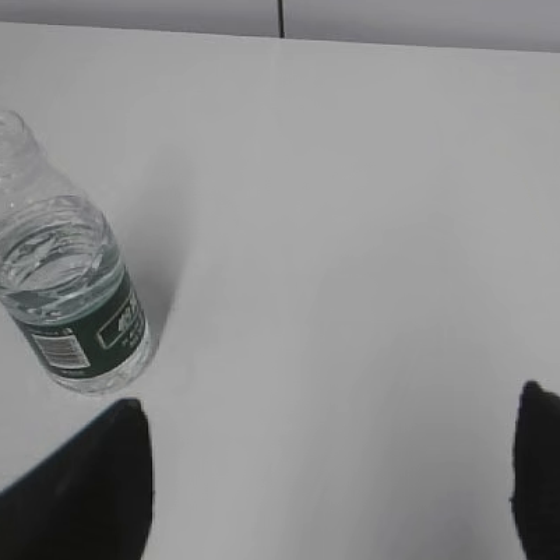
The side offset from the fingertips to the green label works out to 12.4 centimeters left.
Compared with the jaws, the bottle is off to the left.
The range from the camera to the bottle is 31.2 centimeters.
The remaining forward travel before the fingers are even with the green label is 20.9 centimeters.
